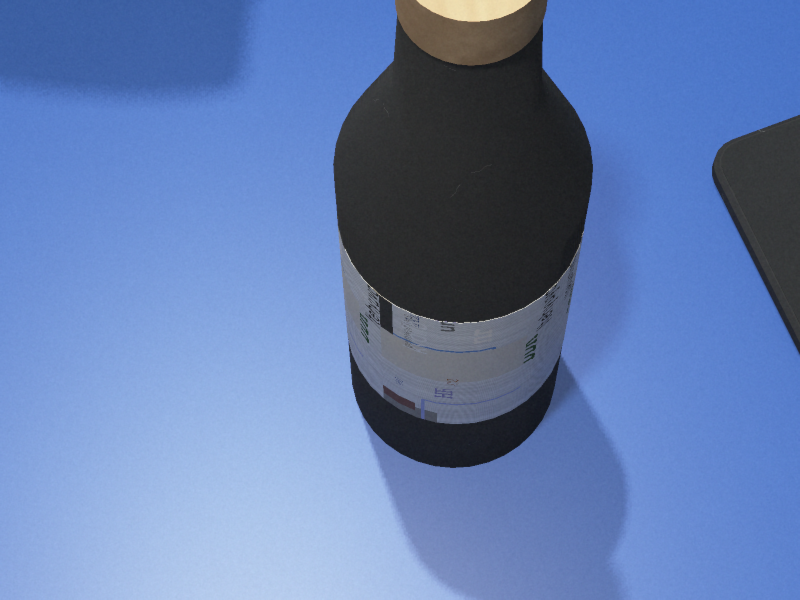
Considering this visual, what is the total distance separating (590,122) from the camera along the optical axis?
24.87 inches

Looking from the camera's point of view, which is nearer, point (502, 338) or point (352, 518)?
point (502, 338)

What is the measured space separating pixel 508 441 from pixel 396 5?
208 mm

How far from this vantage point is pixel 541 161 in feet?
1.46

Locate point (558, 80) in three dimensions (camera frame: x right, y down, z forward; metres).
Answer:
(0.049, -0.068, 0.637)

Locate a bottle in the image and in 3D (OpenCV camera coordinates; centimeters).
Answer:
(460, 231), at (1.3, -1.5, 44.9)

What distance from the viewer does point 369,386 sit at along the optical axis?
0.56 m

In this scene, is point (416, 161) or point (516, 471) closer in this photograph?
point (416, 161)

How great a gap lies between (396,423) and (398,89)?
162mm

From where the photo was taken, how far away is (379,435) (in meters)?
0.59

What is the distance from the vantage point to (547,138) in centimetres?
44.3

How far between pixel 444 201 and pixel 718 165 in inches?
7.69

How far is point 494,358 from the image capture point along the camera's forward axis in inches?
20.07

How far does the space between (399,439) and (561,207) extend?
5.53 inches

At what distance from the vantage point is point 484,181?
438 mm

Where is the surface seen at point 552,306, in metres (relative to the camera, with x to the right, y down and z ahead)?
(0.037, 0.002, 0.501)

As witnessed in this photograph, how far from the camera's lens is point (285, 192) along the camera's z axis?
624mm
